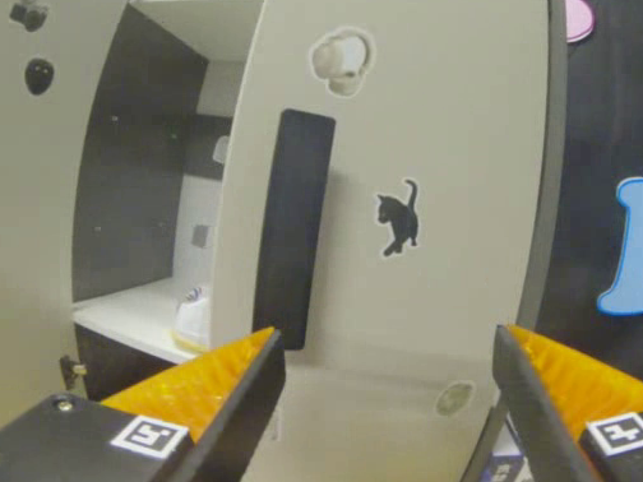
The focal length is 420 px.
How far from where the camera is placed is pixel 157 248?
680mm

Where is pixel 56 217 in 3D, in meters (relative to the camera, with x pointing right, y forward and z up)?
(-0.310, 0.407, 0.013)

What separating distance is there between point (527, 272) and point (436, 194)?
0.372ft

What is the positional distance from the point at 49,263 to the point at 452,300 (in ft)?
1.42

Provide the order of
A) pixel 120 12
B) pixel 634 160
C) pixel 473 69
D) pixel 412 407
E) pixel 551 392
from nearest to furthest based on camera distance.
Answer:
pixel 551 392 < pixel 473 69 < pixel 412 407 < pixel 120 12 < pixel 634 160

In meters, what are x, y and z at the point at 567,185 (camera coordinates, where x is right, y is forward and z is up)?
(0.445, 0.645, 0.100)

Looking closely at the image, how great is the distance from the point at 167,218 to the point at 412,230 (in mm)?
522

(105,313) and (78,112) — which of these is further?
(105,313)

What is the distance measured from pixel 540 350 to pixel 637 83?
2.584 ft

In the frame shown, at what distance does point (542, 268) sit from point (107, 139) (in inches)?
20.80

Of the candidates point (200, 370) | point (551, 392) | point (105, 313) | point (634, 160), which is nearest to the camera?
point (551, 392)

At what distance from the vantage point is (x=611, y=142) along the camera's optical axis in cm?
60.3

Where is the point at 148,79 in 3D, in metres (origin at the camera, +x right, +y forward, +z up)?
(-0.264, 0.522, 0.250)

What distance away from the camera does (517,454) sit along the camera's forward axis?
354mm

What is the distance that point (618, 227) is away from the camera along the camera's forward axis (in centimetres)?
62.4

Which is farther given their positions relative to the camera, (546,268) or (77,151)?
(77,151)

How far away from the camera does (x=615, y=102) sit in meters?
0.59

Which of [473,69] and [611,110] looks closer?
[473,69]

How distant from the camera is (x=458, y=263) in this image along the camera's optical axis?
308 mm

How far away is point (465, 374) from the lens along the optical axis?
12.91 inches

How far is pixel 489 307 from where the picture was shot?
0.32 m

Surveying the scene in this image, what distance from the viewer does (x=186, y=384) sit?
11.8cm

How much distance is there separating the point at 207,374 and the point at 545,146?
31.2cm
